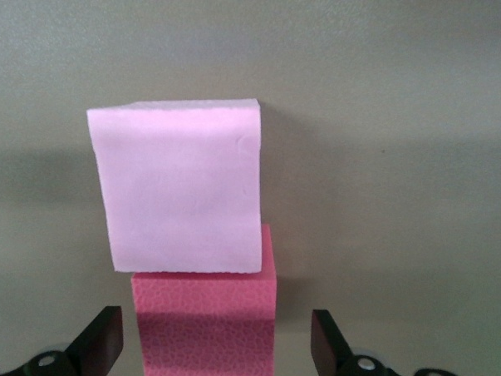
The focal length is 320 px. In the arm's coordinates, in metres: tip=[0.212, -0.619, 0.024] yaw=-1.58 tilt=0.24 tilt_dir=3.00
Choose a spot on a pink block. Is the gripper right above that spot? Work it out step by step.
Pink block: at (206, 324)
Spot straight below the gripper: (217, 325)
Offset right in the picture ≈ -0.001 m
Offset up in the picture ≈ 0.021 m
Picture right, in the arm's axes = (cos(yaw), sin(yaw)) = (cos(-1.58), sin(-1.58)) = (-0.009, -1.000)
Picture up, in the arm's axes = (-sin(yaw), cos(yaw)) = (1.000, -0.009)
Move = offset right × picture right + offset up × picture up = -0.001 × (-0.009, -1.000) + 0.021 × (1.000, -0.009) = (0.021, 0.001) m
New position = tip + move = (0.212, -0.619) + (0.021, 0.001) = (0.233, -0.618) m
Length of the move = √(0.021² + 0.001²) = 0.021 m
Lined up (within 0.02 m)? 0.021 ≥ 0.02, so no
